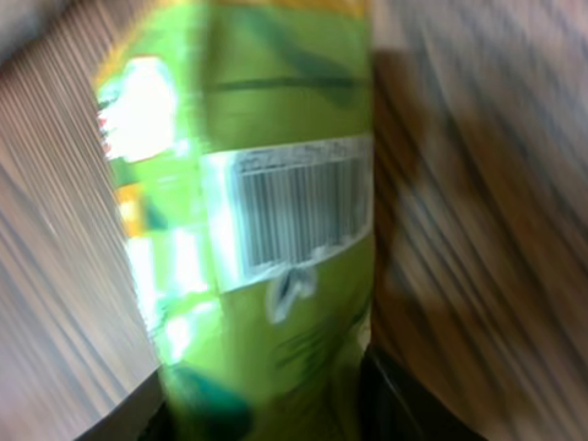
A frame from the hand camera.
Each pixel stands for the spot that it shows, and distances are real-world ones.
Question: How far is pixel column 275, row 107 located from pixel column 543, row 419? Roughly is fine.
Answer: 11 cm.

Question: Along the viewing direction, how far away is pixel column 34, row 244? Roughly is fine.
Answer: 18 cm.

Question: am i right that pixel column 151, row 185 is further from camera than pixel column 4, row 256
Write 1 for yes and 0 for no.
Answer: 0

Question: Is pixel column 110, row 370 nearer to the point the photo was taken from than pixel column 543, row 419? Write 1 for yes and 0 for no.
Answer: 0

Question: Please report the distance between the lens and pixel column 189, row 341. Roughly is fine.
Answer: 6 cm.

